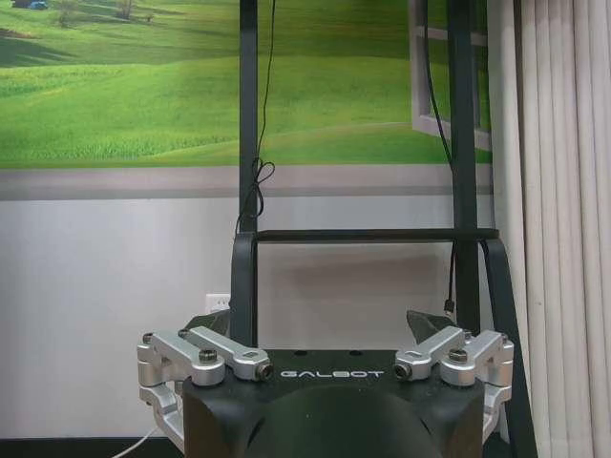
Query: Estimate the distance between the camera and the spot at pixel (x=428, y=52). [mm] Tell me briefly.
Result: Its depth is about 1039 millimeters.
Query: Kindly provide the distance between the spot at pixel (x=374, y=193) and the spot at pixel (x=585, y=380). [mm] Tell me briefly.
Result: ~670 millimeters
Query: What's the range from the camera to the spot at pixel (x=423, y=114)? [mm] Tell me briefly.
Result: Somewhere near 1033 millimeters.
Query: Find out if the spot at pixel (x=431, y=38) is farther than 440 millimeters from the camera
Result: Yep
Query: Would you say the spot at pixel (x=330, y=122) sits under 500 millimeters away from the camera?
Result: Nope
